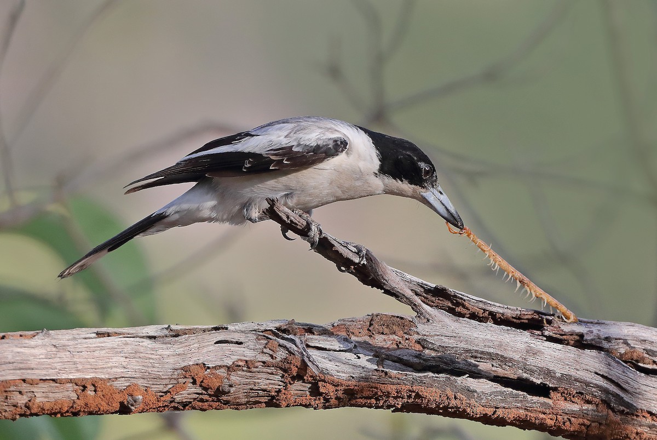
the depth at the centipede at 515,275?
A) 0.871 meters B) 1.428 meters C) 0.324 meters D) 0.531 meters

D

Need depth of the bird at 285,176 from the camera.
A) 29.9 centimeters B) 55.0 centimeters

B

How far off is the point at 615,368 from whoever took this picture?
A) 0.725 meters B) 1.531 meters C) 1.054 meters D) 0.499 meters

D

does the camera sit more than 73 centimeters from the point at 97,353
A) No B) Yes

A

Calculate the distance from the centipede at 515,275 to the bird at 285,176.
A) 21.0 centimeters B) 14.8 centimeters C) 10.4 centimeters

B

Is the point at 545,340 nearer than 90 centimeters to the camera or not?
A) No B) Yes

B

